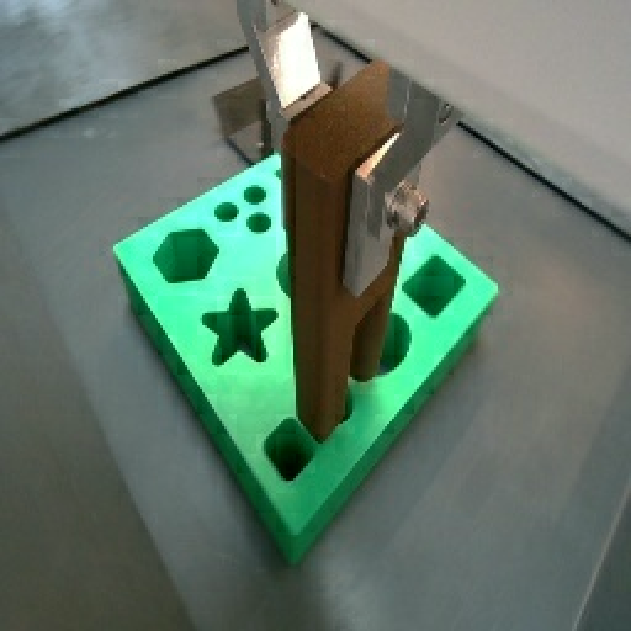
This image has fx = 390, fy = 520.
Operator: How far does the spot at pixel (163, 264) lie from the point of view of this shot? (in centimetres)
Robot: 33.2 centimetres
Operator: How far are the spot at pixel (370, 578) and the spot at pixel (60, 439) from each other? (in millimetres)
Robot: 216 millimetres
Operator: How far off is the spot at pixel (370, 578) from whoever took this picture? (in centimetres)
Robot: 25.2 centimetres
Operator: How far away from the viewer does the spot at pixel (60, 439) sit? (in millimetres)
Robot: 253 millimetres
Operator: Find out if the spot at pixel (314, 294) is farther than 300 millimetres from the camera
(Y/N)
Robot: N
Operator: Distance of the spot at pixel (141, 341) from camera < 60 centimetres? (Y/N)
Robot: Y
